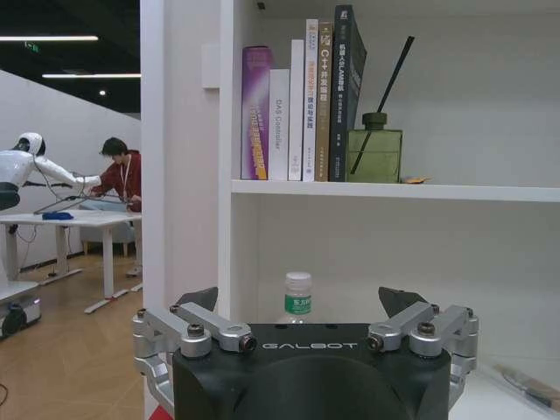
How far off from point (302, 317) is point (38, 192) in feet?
12.999

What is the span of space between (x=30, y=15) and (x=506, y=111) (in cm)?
535.6

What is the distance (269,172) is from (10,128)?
419.1 cm

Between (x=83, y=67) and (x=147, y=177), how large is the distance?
207.68 inches

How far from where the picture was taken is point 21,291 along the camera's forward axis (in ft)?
7.967

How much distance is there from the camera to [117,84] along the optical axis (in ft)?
17.523

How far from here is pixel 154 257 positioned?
76.2 cm

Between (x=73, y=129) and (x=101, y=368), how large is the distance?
351.9 cm

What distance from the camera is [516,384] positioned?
57.5cm

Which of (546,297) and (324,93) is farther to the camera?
(546,297)

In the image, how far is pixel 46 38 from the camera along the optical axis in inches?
173.17

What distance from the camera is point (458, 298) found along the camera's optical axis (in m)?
0.700

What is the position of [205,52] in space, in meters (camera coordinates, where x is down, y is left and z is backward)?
(-0.338, 0.159, -0.714)

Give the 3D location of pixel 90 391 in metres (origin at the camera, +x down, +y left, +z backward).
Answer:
(0.907, 0.981, -1.759)

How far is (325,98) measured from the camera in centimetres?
50.9

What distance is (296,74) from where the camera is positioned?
20.08 inches

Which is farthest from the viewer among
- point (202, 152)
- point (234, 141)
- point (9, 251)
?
point (9, 251)

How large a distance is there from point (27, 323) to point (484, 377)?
2924mm

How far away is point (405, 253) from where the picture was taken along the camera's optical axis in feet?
2.305

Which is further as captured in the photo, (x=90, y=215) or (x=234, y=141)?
(x=90, y=215)

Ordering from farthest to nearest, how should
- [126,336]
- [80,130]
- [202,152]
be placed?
[80,130]
[126,336]
[202,152]

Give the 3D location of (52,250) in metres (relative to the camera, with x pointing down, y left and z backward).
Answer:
(0.422, 2.729, -4.071)

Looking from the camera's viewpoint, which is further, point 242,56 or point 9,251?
point 9,251
